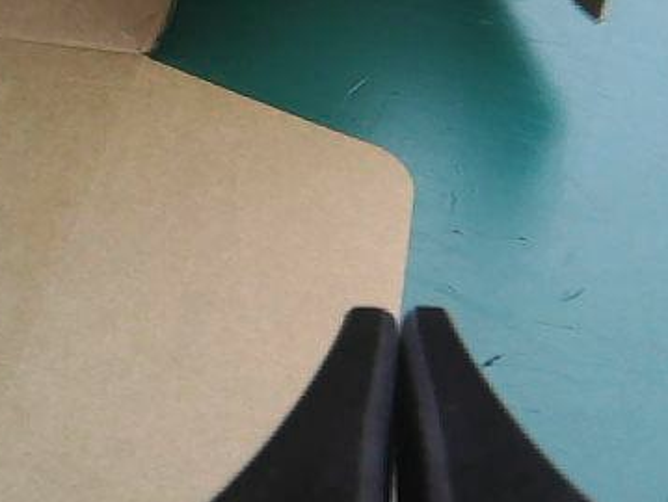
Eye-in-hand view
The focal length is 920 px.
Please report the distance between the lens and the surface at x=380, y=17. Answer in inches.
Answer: 13 in
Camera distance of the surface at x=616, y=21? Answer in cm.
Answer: 33 cm
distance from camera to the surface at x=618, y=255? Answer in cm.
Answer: 28 cm
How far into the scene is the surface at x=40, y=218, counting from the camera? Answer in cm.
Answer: 28 cm
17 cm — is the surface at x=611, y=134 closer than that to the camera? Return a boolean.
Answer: false
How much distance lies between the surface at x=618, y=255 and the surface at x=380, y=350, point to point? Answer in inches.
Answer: 7 in
